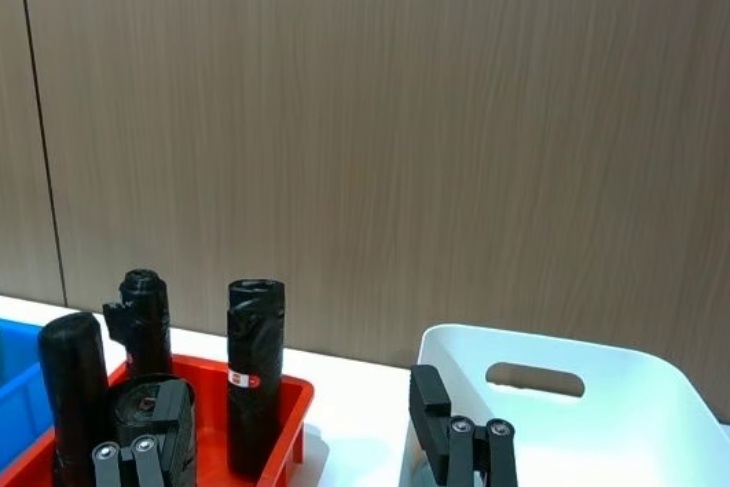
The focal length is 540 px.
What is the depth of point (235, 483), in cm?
44.5
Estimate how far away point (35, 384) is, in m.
0.48
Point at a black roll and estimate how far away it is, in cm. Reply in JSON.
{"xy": [255, 318], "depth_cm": 41.7}
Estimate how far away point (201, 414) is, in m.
0.50
